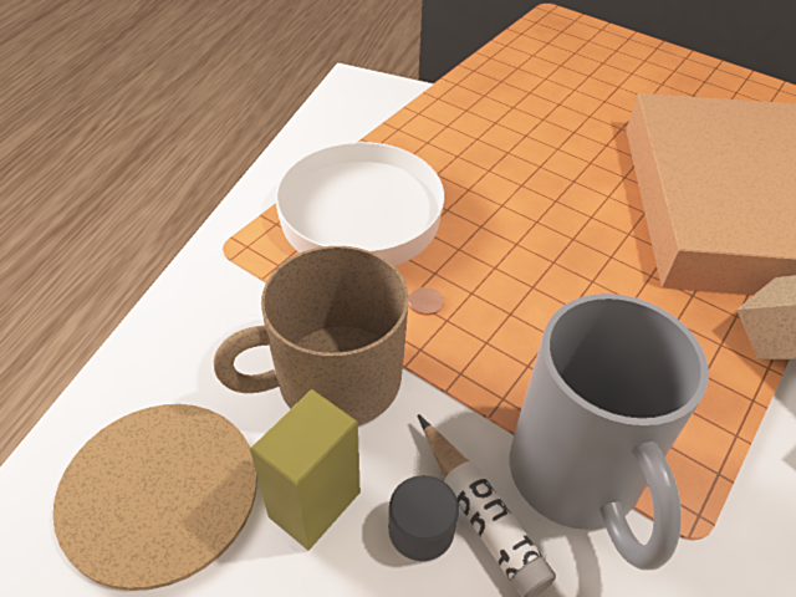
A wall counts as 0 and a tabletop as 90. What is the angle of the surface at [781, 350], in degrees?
0 degrees
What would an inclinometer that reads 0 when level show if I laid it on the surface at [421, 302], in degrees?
0 degrees
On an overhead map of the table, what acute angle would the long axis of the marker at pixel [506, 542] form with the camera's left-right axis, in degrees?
59 degrees
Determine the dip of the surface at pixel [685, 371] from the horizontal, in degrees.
90 degrees
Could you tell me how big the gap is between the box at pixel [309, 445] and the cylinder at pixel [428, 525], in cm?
1.9 centimeters
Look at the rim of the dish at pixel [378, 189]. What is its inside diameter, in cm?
11.0 centimeters
